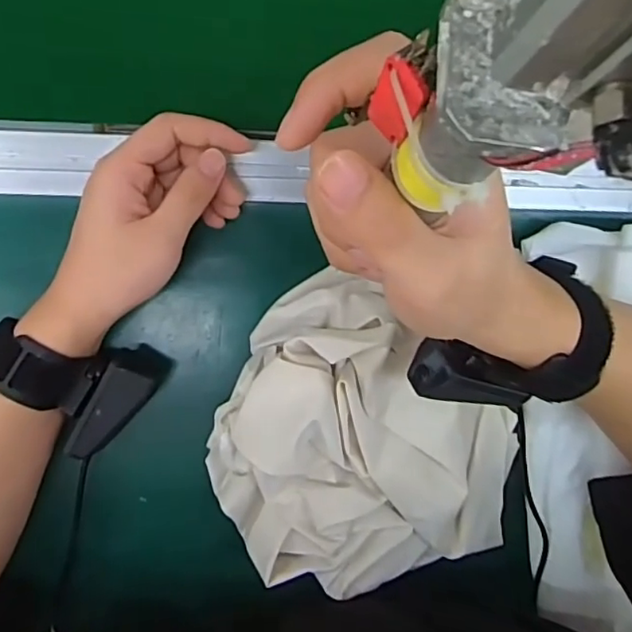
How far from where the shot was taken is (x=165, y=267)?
0.341 m

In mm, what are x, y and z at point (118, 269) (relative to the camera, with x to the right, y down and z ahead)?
(-109, -26, 330)

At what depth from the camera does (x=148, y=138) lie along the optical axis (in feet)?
1.069

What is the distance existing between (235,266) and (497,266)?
0.218 metres

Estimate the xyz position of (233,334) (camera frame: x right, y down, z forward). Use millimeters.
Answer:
(-56, 13, 403)

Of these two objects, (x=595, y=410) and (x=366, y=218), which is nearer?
(x=366, y=218)

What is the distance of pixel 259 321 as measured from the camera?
0.403m

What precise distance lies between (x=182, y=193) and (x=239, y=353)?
0.397 ft

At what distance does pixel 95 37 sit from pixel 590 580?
0.887m

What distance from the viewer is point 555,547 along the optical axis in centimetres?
39.7

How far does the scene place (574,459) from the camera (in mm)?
400

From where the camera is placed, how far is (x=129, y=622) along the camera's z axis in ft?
1.371

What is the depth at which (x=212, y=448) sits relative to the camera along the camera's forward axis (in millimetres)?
396

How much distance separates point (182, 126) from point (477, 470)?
0.947 feet

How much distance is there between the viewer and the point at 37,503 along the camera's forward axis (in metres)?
0.385

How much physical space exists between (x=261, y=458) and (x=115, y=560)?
146 mm

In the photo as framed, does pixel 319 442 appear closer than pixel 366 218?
No

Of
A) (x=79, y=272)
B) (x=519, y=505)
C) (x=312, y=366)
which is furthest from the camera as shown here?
(x=519, y=505)

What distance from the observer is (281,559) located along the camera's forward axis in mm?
380

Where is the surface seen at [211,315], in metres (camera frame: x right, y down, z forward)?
(-0.071, 0.000, 0.403)

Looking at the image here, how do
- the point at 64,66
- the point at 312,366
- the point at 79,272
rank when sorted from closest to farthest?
the point at 79,272, the point at 312,366, the point at 64,66

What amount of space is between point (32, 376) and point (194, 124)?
0.168 meters
